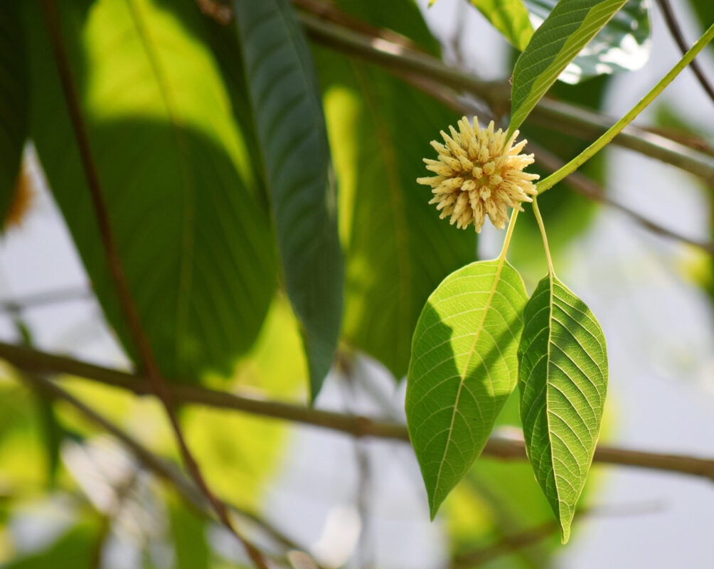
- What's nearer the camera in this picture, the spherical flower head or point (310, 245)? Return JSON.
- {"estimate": "spherical flower head"}
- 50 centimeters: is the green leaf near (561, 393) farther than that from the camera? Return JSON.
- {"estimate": false}
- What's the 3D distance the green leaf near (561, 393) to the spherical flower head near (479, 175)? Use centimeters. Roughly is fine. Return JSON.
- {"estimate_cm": 6}
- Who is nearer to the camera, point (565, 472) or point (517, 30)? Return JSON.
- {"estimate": "point (565, 472)"}
